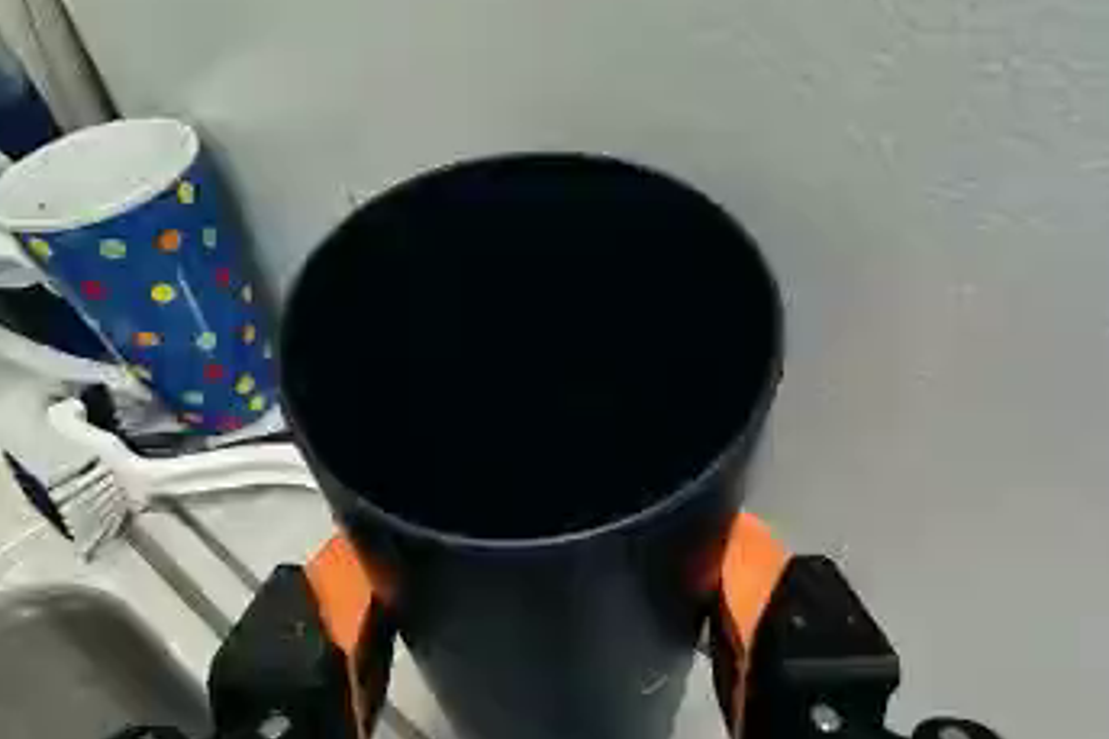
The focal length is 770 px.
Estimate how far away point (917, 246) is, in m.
0.148
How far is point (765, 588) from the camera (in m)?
0.147
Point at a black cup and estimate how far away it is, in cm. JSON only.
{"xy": [536, 340], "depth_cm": 17.6}
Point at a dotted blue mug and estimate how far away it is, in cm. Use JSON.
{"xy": [114, 214], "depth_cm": 30.9}
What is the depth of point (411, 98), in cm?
22.8
